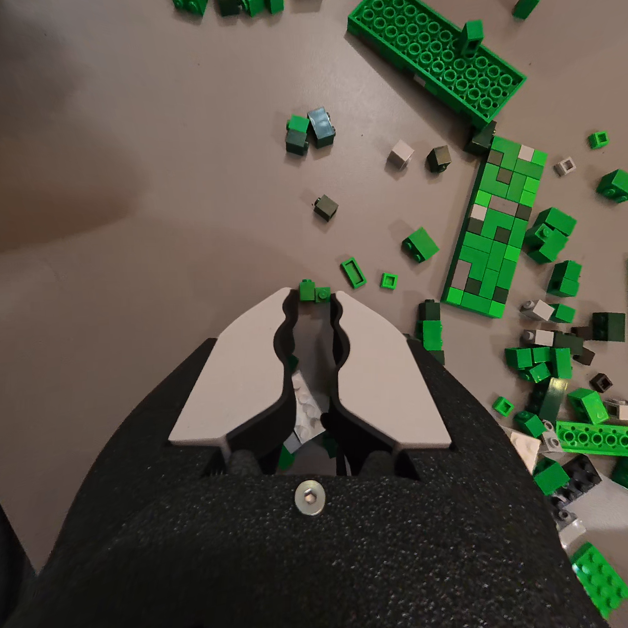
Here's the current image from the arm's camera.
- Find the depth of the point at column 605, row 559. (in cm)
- 15.0 centimeters
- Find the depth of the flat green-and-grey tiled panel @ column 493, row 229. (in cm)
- 14.6 centimeters
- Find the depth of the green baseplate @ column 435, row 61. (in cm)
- 14.2 centimeters
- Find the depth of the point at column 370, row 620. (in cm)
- 3.7 centimeters
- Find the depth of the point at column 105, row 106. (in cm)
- 14.3 centimeters
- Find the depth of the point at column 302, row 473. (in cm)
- 14.3 centimeters
